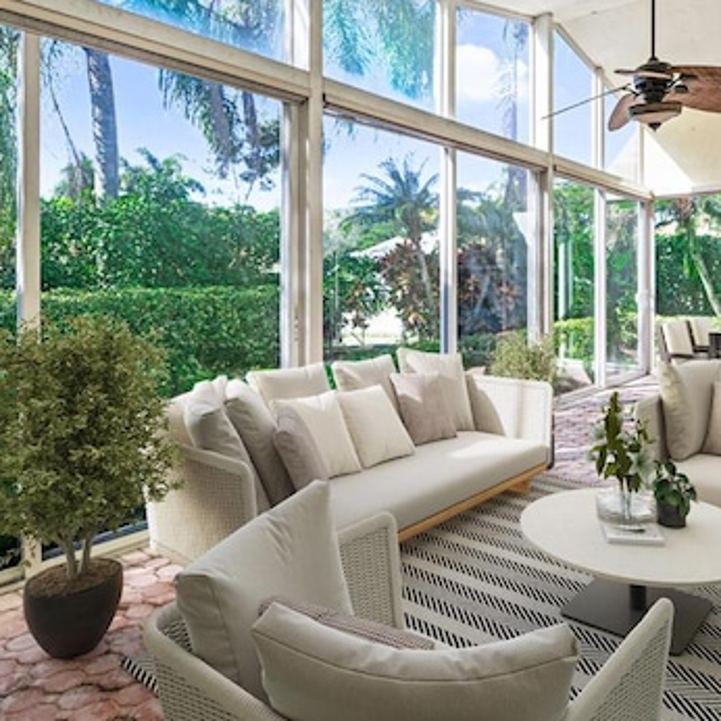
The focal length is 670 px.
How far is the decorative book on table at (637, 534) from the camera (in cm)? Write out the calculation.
Opposite edges: (603, 534), (662, 534)
Physical size: about 22.6 cm
Apparent size = 662 - 603 = 59 px
Distance = focal length * physical size / apparent size = 670 * 22.6 / 59 = 256.6 cm
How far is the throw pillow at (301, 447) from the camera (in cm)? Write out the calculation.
Opposite edges: (279, 404), (311, 482)
Physical size: about 37.4 cm
Apparent size = sqrt((311 - 279)^2 + (482 - 404)^2) = 84 px
Distance = focal length * physical size / apparent size = 670 * 37.4 / 84 = 298.3 cm
